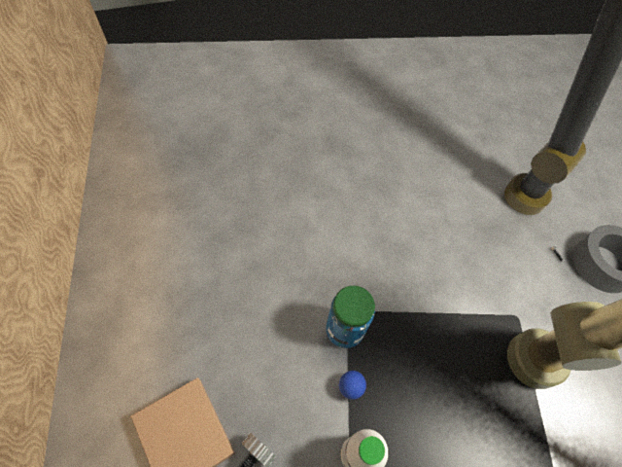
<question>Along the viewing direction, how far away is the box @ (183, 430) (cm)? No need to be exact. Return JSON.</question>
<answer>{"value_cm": 58}</answer>
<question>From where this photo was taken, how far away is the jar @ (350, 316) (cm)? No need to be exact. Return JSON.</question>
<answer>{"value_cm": 57}</answer>
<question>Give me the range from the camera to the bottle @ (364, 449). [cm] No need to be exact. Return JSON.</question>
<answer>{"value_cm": 49}</answer>
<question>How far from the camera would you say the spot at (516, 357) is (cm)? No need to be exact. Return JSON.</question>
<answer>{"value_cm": 63}</answer>
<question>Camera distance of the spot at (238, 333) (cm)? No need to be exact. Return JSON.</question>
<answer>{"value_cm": 67}</answer>
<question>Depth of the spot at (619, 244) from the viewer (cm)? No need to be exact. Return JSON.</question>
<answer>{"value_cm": 75}</answer>
